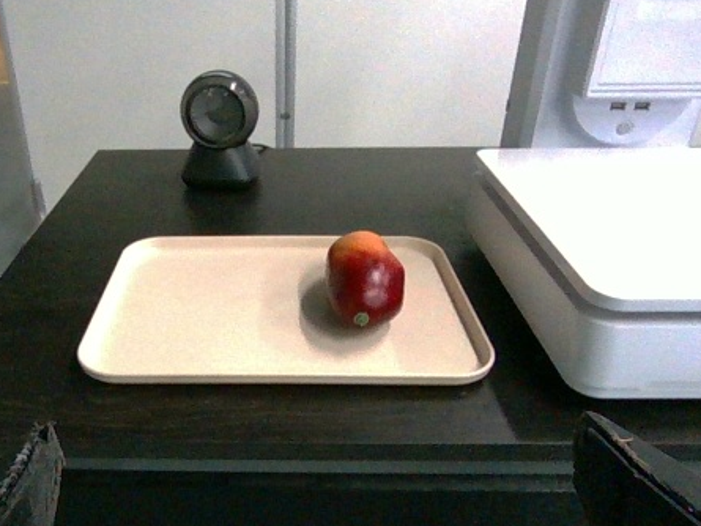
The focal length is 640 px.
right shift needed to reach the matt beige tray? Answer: No
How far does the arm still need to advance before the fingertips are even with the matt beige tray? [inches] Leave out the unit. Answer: 14.9
